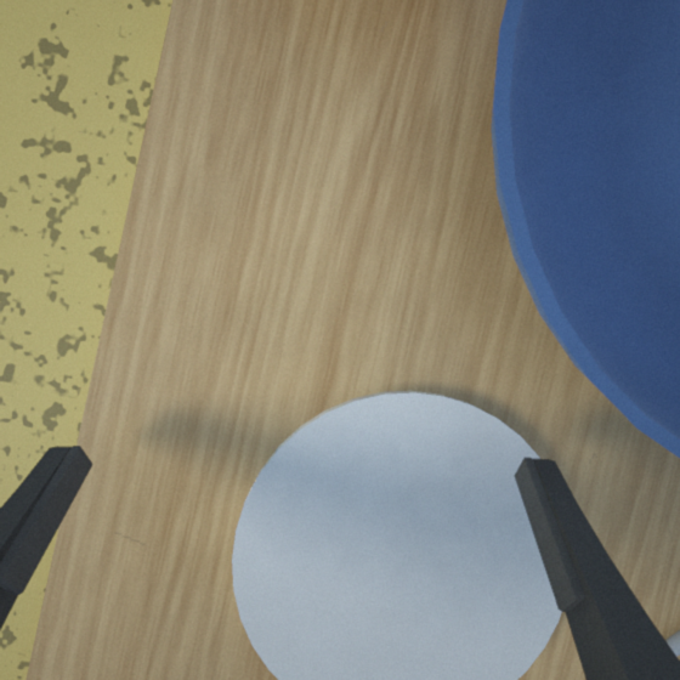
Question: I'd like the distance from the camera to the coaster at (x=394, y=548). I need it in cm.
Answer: 11.3

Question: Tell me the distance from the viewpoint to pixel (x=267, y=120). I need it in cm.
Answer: 11.1

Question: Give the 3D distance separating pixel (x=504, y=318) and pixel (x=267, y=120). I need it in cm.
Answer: 8.6

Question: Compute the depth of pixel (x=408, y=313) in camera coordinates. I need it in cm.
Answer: 11.5

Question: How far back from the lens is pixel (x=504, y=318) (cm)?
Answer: 11.6

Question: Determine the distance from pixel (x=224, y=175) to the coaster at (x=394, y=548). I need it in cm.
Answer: 11.3

